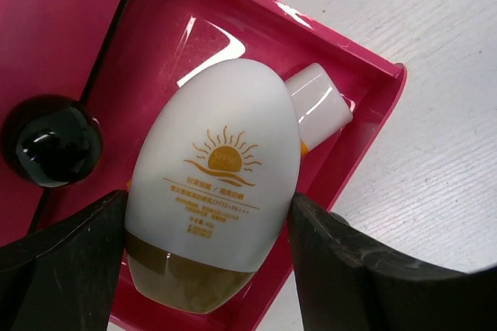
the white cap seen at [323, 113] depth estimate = 163 mm
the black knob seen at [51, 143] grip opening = 31 mm
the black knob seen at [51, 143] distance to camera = 111 mm
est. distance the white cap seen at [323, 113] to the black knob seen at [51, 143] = 115 mm
